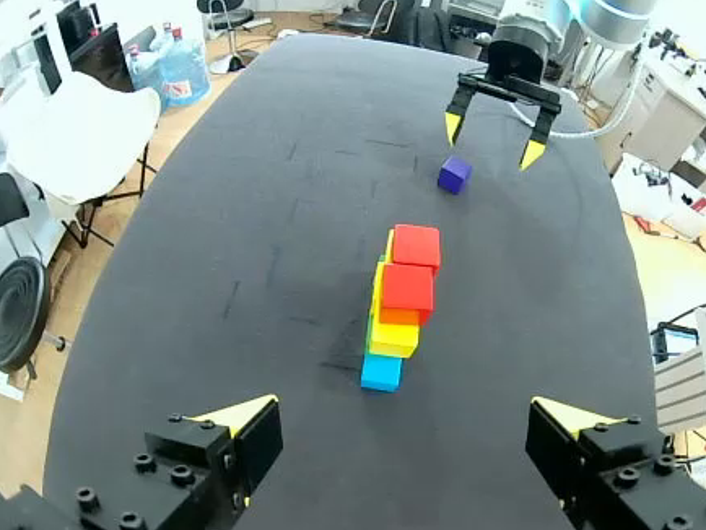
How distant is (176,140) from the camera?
1580 mm

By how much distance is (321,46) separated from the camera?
617 millimetres

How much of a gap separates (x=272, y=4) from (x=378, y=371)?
3.622 meters

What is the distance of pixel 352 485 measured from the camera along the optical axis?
244mm

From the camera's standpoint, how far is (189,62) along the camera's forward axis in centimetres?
155.0

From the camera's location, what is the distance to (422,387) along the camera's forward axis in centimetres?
28.9

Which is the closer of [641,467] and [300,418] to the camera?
[641,467]

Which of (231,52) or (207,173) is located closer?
(207,173)

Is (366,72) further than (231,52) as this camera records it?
No

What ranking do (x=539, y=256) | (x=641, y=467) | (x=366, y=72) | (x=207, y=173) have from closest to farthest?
(x=641, y=467), (x=539, y=256), (x=207, y=173), (x=366, y=72)

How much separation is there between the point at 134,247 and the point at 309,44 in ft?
1.787

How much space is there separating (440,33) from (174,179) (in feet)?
7.178

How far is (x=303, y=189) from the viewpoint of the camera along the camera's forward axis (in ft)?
1.315

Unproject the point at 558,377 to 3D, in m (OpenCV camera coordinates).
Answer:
(0.207, 0.116, 0.290)

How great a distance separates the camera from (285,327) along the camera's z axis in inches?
12.40

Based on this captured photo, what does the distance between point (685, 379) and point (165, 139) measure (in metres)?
2.261

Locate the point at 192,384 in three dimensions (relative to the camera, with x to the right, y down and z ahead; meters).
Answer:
(-0.153, 0.108, 0.282)

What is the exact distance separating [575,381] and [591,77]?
2601 mm

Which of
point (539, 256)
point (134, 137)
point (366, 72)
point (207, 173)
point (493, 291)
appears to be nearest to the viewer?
point (493, 291)

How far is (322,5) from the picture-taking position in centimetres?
253.5

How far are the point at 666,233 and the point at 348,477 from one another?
2273 mm

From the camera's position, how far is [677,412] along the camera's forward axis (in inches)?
15.46

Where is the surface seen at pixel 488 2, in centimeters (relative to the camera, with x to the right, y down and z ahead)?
(98.5, -214.5, 199.4)
